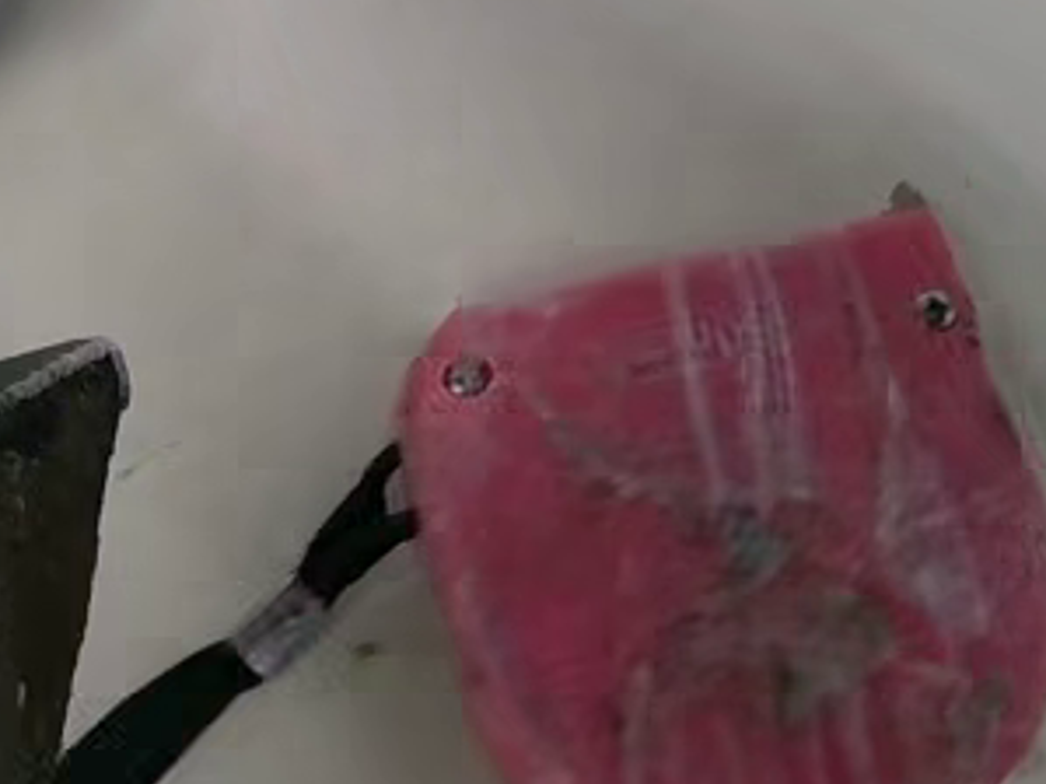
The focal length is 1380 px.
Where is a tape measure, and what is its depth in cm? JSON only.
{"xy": [743, 579], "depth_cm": 11.8}
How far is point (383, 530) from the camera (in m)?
0.131
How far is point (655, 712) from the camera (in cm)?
11.3
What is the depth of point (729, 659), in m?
0.115
